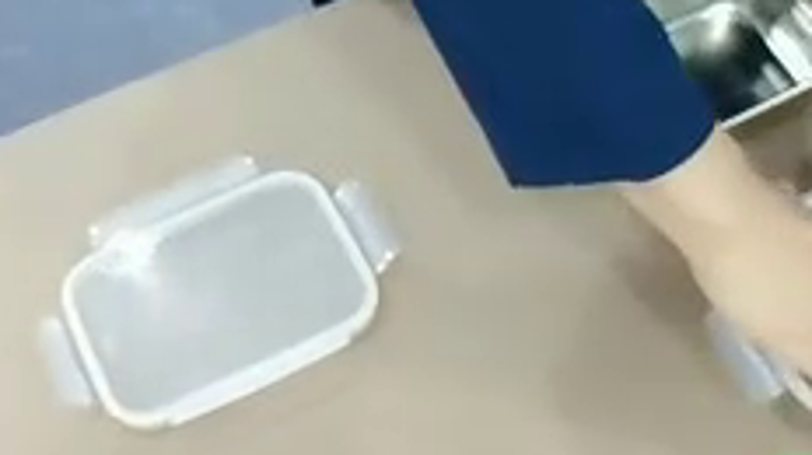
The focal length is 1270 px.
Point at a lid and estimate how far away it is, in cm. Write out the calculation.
Pixel: (215, 295)
Edge pixels: (56, 358), (376, 217)
Apparent size = √((376 - 56)² + (358 - 217)²) = 350 px
Actual size ≈ 22.5 cm
Distance from the camera = focal length · actual size / apparent size = 1270 · 22.5 / 350 = 81.6 cm
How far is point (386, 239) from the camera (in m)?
0.815
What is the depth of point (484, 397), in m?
0.759
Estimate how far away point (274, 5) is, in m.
2.061
